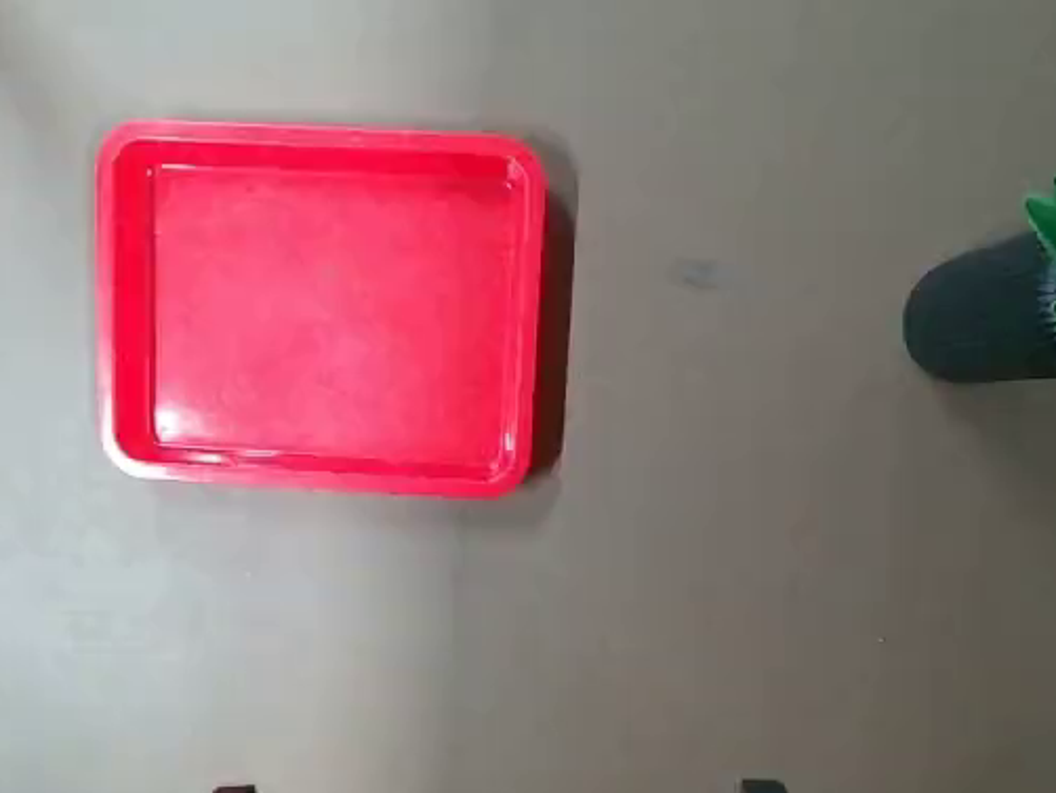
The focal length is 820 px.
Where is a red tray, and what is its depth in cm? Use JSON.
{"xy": [325, 308], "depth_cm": 63.1}
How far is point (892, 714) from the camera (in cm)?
65.9
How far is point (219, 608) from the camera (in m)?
0.665
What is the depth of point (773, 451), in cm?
63.6
